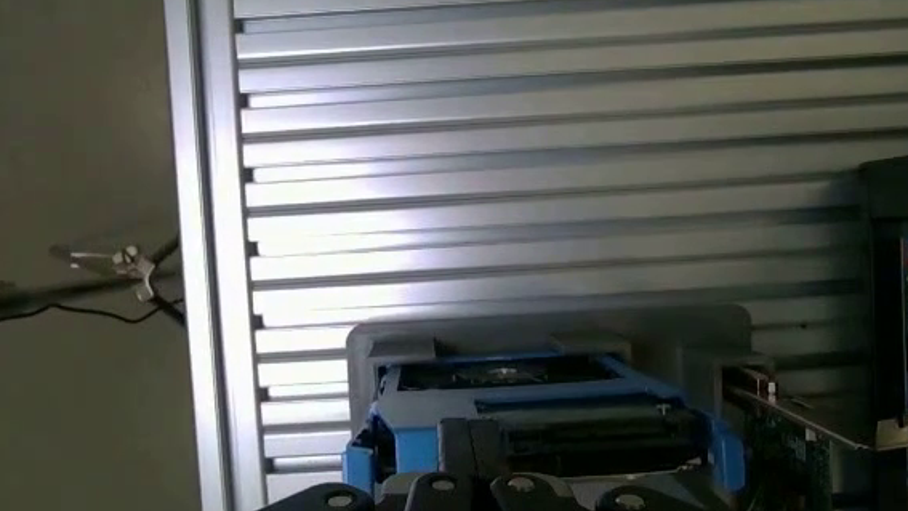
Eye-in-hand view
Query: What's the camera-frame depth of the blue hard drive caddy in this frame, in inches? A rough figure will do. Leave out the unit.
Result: 8
